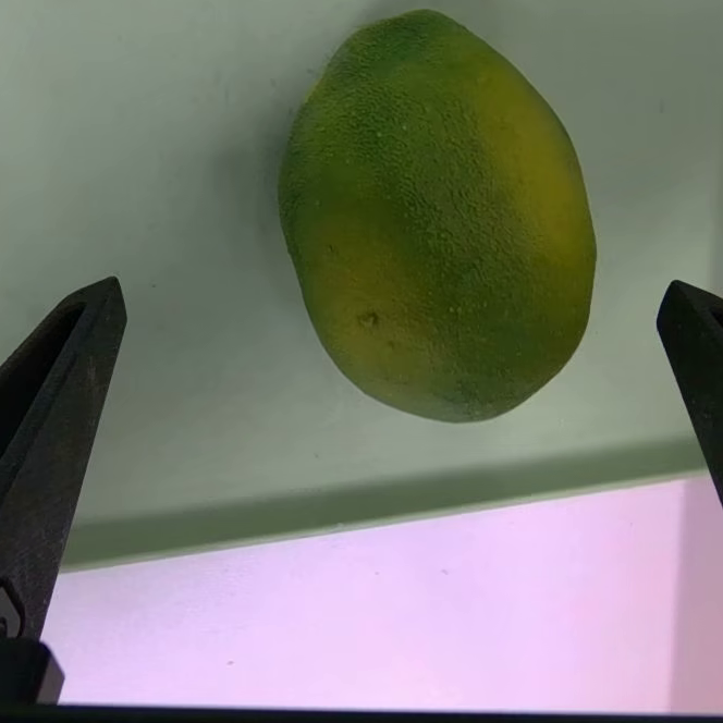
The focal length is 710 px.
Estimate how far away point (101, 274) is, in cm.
18.1
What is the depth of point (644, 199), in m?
0.195
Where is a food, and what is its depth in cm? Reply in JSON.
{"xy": [436, 220], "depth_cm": 12.5}
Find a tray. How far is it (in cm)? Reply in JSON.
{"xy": [34, 93], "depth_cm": 16.4}
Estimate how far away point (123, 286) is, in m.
0.183
